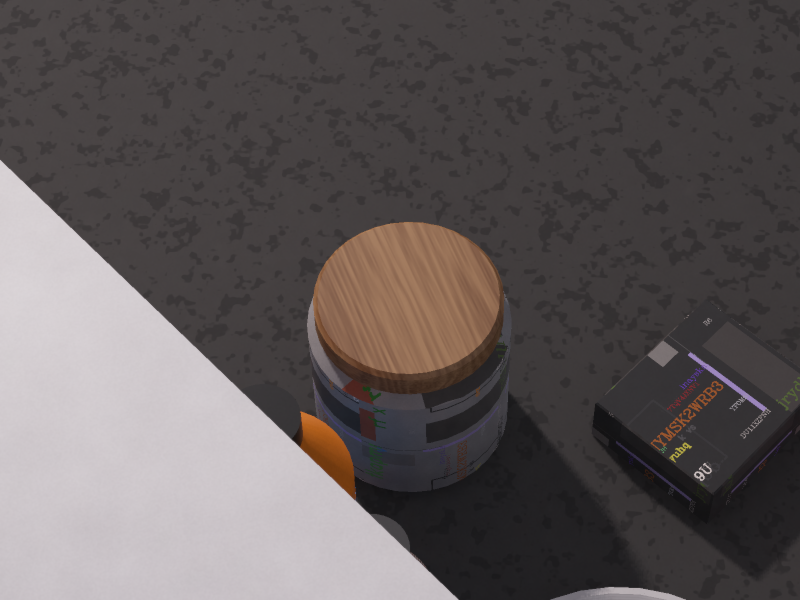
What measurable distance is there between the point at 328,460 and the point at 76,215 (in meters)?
0.282

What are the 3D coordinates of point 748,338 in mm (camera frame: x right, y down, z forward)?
(161, 18, 912)

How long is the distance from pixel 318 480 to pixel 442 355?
0.292 metres

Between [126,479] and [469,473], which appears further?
[469,473]

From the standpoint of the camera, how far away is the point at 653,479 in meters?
0.900

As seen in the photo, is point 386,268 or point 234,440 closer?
point 234,440

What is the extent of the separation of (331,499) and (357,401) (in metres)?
0.306

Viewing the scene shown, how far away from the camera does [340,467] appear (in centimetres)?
77.7

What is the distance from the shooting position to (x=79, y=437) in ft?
1.801

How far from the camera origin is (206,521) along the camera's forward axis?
53.3cm

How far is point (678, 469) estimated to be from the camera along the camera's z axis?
0.876 m

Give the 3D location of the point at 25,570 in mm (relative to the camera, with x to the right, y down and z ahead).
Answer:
(-100, 72, 526)

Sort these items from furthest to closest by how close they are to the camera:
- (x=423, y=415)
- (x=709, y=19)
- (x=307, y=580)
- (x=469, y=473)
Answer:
(x=709, y=19), (x=469, y=473), (x=423, y=415), (x=307, y=580)

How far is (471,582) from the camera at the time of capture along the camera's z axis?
0.877 m

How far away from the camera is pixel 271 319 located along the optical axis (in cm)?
95.8

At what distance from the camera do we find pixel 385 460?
0.875 m

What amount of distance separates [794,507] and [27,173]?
0.419 meters
